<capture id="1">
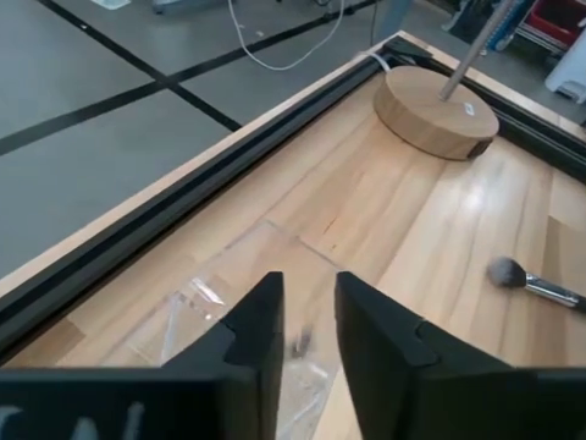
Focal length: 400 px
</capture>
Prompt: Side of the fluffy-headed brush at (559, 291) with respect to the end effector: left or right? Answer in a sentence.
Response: The fluffy-headed brush at (559, 291) lies to the gripper's right.

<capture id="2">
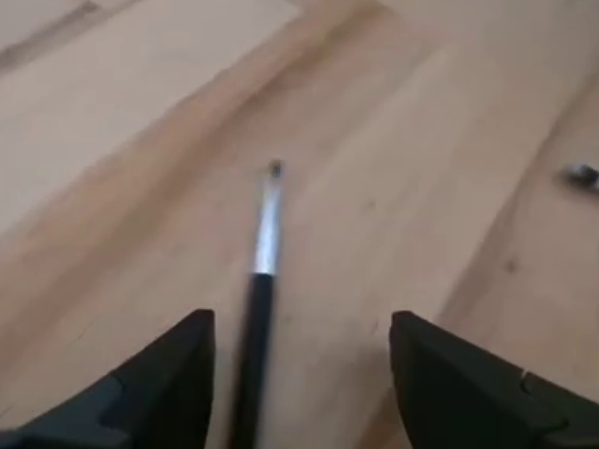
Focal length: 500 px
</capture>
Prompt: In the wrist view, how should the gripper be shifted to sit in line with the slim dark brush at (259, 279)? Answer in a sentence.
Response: Aiming the tool tip at the slim dark brush at (259, 279) without moving forward requires 1.0 cm left and 0.7 cm up.

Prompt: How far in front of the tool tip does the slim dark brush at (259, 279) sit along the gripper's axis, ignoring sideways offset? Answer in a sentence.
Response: Projected onto the approach axis, the distance from the fingertips to the slim dark brush at (259, 279) comes to 1.6 cm.

